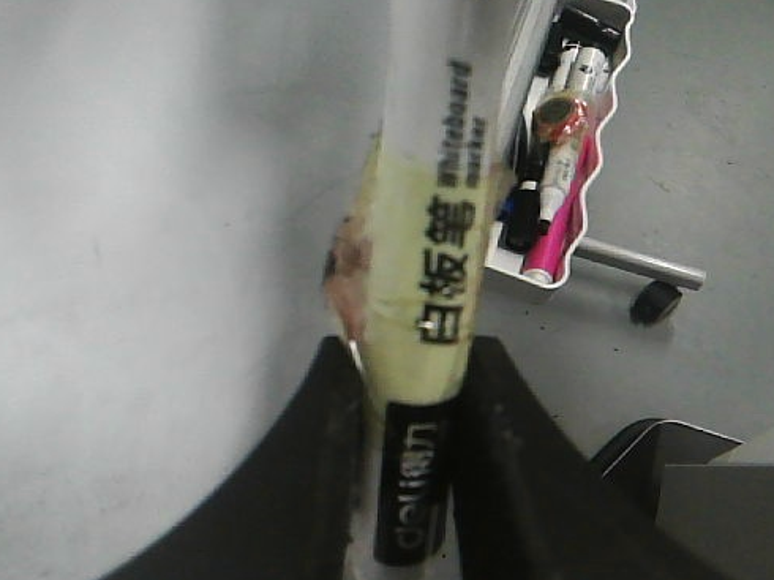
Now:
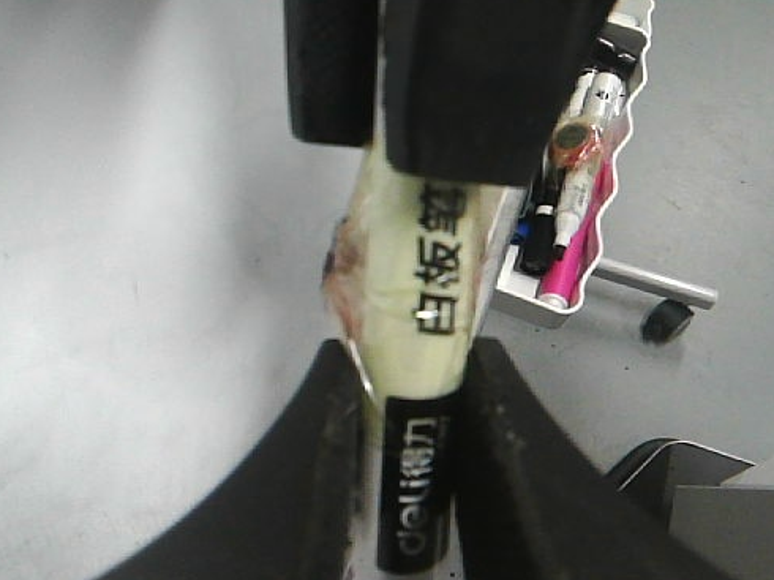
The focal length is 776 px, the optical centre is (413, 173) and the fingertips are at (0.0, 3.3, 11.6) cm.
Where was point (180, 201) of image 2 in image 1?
[143, 160]
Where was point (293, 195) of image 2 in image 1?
[268, 157]
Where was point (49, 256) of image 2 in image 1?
[5, 216]
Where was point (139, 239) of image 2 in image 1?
[100, 199]
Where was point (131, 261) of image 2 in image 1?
[92, 222]
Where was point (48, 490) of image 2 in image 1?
[7, 456]
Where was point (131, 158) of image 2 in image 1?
[92, 116]
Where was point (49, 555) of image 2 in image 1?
[9, 523]
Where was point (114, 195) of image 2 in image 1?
[73, 153]
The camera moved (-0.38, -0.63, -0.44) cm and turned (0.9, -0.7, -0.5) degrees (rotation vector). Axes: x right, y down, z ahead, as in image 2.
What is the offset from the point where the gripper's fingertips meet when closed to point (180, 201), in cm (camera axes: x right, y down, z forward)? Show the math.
Same point in image 1: (143, 160)
Lens distortion: small
Without the rotation = (143, 160) rotated by (-0.9, 0.7, 0.5) degrees = (154, 170)
Shift in y = 170 − 201 = -31 px
Pixels from centre = 170 − 173 = -3 px
Depth = (focal length × move down − pixels from centre × move ahead) ÷ shift = (776 × (-0.63) − (-3) × (-0.44)) ÷ (-31) = (-488.88 − 1.32) ÷ (-31) = -490.2 ÷ (-31) = 15.8 cm
Right of the camera = (x − centre x) × depth ÷ focal length = (180 − 413) × 15.8 ÷ 776 = -4.7 cm
Down from the camera = (y − centre y) × depth ÷ focal length = (201 − 173) × 15.8 ÷ 776 = 0.6 cm
From the fingertips = (right, down, depth) − fingertips = (-4.7, 0.6, 15.8) − (0.0, 3.3, 11.6) = (-4.7, -2.7, 4.2) cm
Between the fingers? no
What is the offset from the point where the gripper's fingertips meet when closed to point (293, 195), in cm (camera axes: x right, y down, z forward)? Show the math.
Same point in image 1: (268, 157)
Lens distortion: small
Without the rotation = (268, 157) rotated by (-0.9, 0.7, 0.5) degrees = (278, 168)
Shift in y = 168 − 195 = -27 px
Pixels from centre = 168 − 173 = -5 px
Depth = (focal length × move down − pixels from centre × move ahead) ÷ shift = (776 × (-0.63) − (-5) × (-0.44)) ÷ (-27) = (-488.88 − 2.2) ÷ (-27) = -491.08 ÷ (-27) = 18.2 cm
Right of the camera = (x − centre x) × depth ÷ focal length = (293 − 413) × 18.2 ÷ 776 = -2.8 cm
Down from the camera = (y − centre y) × depth ÷ focal length = (195 − 173) × 18.2 ÷ 776 = 0.5 cm
From the fingertips = (right, down, depth) − fingertips = (-2.8, 0.5, 18.2) − (0.0, 3.3, 11.6) = (-2.8, -2.8, 6.6) cm
Between the fingers? no
